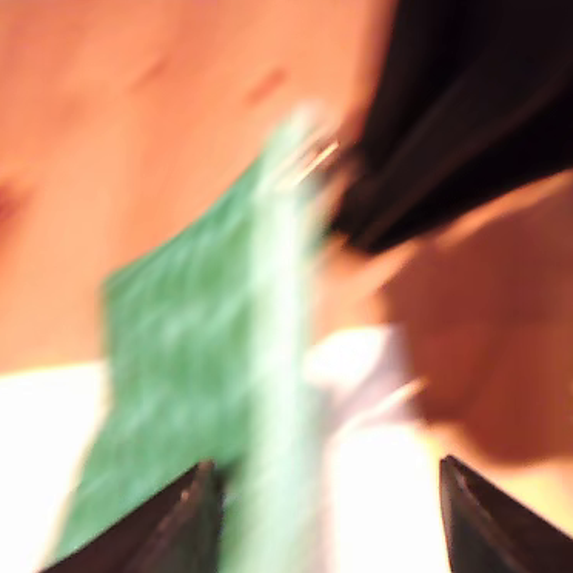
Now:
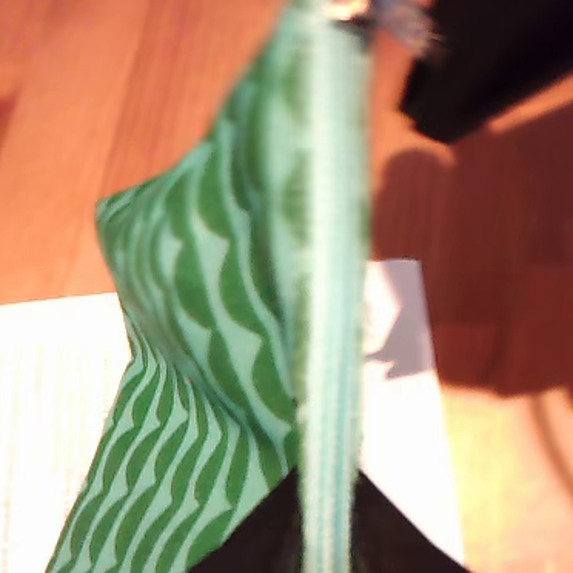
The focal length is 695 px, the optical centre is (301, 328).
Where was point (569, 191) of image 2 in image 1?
[533, 260]
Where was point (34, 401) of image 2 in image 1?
[56, 464]
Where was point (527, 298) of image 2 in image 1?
[502, 355]
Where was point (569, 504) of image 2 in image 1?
hidden
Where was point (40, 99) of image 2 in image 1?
[57, 191]
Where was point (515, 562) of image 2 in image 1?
out of view
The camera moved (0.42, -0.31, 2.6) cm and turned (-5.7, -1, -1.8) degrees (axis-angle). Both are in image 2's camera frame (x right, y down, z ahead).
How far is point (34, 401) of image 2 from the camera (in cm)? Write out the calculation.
In image 1: (56, 464)
Lens distortion: small
Corrected for the turn = (56, 464) rotated by (5.7, 1, 1.8) degrees = (70, 385)
Disparity in x = 70 - 34 = 36 px
Pixels from centre = 70 - 301 = -231 px
Depth = (focal length * move right - pixels from centre * move ahead) / disparity = (695 * 0.42 - (-231) * 2.6) / 36 = (291.9 - (-600.6)) / 36 = 892.5 / 36 = 24.8 cm
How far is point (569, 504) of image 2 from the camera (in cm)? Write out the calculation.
In image 1: hidden, so can't triangulate
Estimated depth: about 22.0 cm
